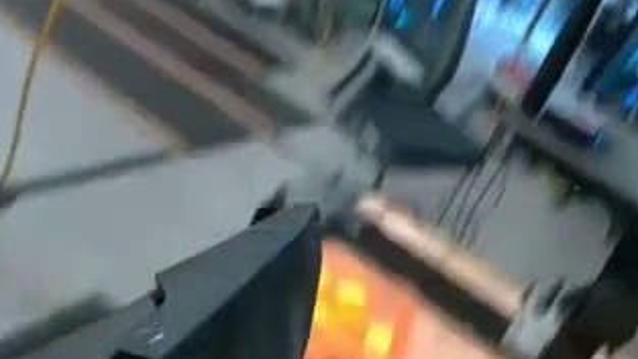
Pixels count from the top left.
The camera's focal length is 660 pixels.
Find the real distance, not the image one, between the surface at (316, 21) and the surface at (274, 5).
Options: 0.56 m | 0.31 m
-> 0.31 m
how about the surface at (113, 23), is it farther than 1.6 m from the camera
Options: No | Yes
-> Yes
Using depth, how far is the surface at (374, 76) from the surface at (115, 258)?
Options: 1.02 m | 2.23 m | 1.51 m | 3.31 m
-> 1.02 m
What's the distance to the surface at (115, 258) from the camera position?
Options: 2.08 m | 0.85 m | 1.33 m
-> 2.08 m
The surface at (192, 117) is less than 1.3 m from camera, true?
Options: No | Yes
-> No
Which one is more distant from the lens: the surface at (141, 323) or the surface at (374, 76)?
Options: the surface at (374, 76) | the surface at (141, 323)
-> the surface at (374, 76)
